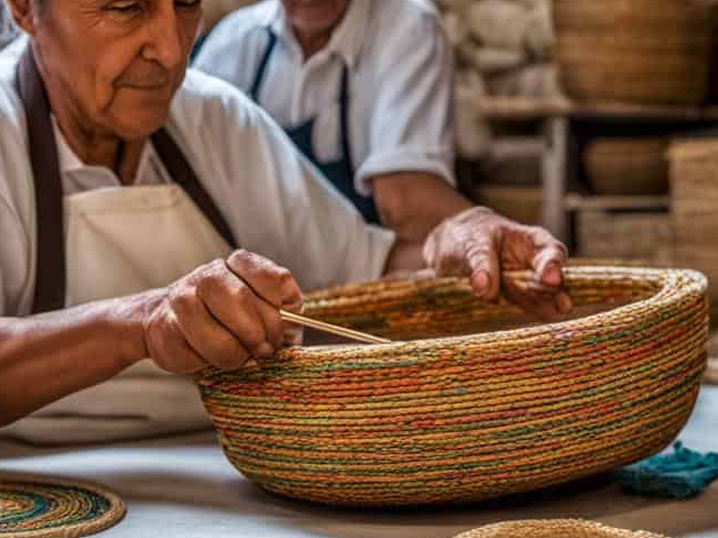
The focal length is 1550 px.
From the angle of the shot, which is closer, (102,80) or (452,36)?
(102,80)

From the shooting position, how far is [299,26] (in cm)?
399

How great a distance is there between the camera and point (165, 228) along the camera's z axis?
242cm

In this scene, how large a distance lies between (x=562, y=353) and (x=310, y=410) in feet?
0.96

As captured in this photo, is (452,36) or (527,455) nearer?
(527,455)

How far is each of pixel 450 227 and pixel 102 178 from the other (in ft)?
1.78

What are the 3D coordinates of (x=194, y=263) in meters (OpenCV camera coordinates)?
(-0.26, -0.01, 2.46)

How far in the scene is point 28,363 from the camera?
1929 millimetres

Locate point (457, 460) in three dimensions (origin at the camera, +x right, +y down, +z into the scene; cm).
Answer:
(11, 22, 178)

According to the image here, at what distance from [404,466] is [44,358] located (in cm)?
48

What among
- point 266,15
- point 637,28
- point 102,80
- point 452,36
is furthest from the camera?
point 452,36

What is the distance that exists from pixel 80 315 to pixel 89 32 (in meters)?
0.49

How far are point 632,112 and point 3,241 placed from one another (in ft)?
11.2

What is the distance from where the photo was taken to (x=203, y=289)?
70.7 inches

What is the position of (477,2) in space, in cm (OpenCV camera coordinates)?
(47, -105, 616)

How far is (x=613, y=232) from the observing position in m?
5.26

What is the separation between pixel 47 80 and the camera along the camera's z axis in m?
2.34

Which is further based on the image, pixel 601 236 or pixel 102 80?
pixel 601 236

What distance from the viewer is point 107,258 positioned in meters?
2.35

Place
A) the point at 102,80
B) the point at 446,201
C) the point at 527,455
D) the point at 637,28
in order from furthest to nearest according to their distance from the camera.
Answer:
the point at 637,28
the point at 446,201
the point at 102,80
the point at 527,455

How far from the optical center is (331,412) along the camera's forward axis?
1.78 meters

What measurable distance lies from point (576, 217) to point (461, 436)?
367cm

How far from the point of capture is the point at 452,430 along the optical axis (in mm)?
1757
